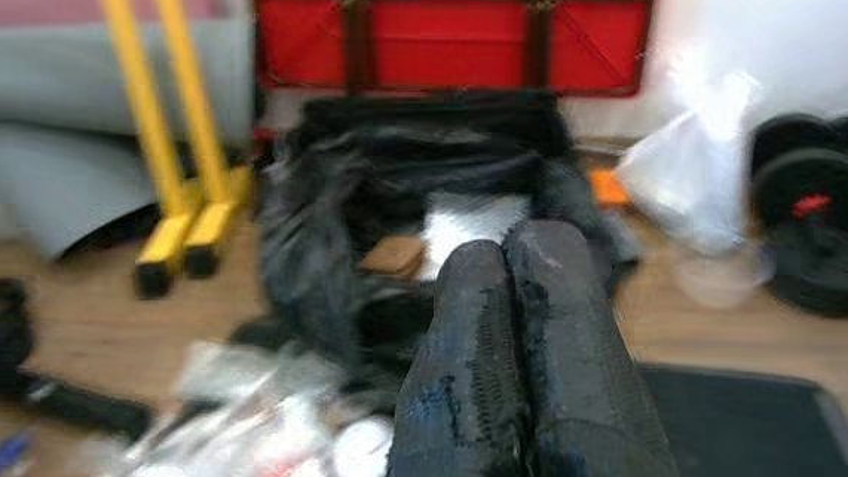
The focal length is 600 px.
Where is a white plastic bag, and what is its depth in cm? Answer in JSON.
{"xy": [683, 174], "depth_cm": 119.9}
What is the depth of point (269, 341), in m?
0.97
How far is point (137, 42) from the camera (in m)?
1.02
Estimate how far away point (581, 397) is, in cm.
6.4
